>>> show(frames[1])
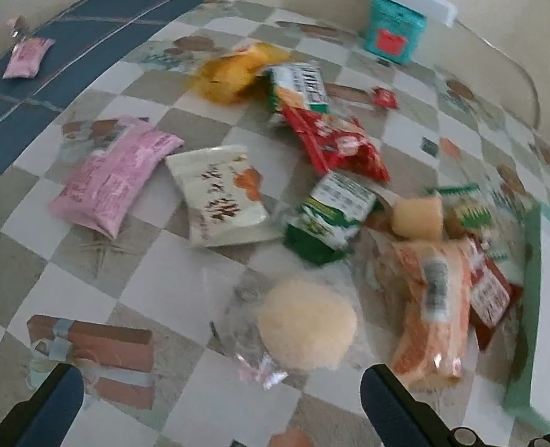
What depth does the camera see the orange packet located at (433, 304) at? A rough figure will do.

20 centimeters

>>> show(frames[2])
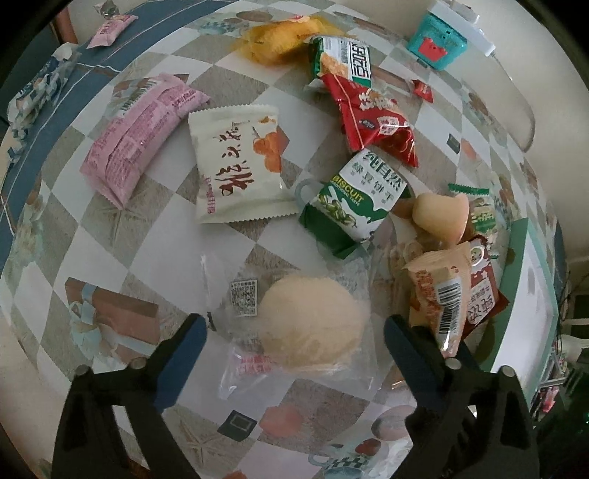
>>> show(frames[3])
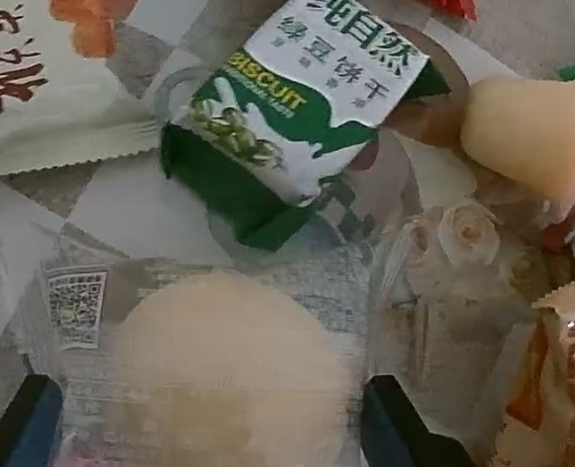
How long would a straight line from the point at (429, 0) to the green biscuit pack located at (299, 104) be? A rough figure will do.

9 centimeters

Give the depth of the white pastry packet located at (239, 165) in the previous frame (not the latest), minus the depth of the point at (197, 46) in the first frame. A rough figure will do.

-27 centimeters

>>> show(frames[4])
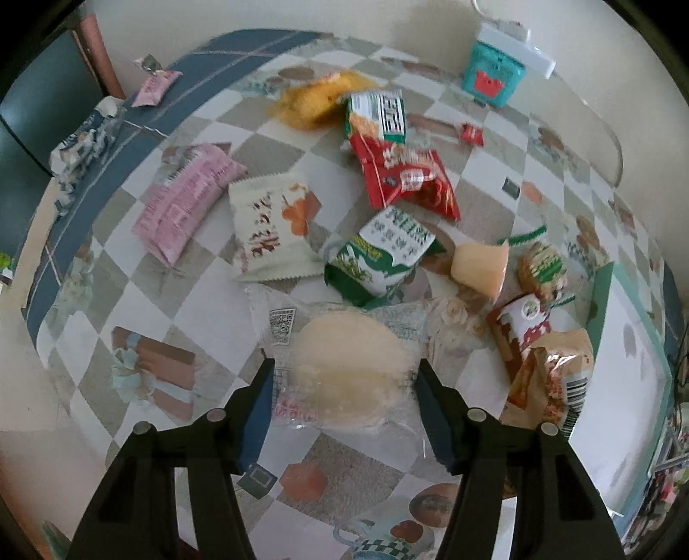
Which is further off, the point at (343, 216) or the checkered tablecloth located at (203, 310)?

the point at (343, 216)

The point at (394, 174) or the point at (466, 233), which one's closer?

the point at (394, 174)

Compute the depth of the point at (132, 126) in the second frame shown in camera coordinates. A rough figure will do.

11 centimeters

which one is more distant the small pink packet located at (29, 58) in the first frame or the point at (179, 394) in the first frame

the small pink packet located at (29, 58) in the first frame

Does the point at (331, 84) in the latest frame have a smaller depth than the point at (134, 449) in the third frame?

no

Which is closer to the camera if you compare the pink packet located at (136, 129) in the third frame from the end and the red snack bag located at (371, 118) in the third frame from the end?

the pink packet

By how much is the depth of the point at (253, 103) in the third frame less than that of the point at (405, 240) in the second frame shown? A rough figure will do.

3 centimeters

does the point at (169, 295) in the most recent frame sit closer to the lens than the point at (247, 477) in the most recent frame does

no

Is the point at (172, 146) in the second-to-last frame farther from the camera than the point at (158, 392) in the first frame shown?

no

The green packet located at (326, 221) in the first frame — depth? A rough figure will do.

24 centimeters

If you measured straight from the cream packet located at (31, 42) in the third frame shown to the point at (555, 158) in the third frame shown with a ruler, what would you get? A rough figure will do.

16 centimeters

